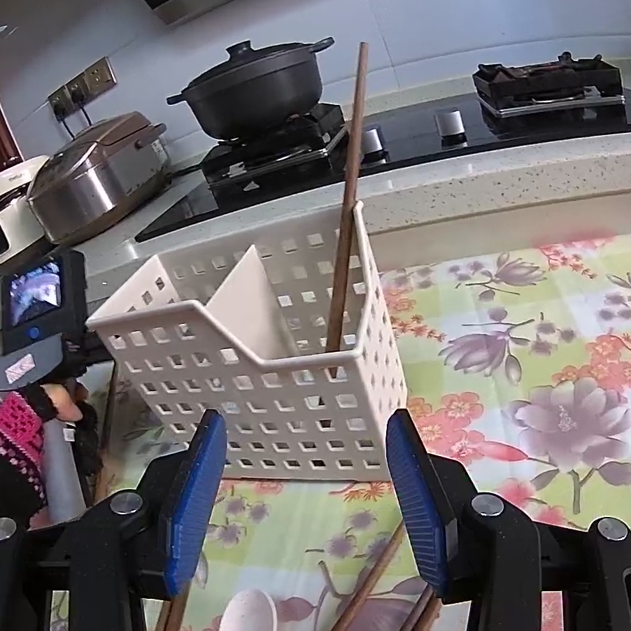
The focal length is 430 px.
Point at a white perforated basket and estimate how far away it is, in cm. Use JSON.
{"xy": [307, 415], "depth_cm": 22.2}
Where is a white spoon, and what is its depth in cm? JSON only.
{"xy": [249, 626], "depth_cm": 17.4}
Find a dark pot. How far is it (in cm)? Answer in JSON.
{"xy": [252, 92], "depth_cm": 57.9}
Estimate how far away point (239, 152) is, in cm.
64.7
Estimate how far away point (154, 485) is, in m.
0.09
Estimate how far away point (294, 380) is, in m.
0.21
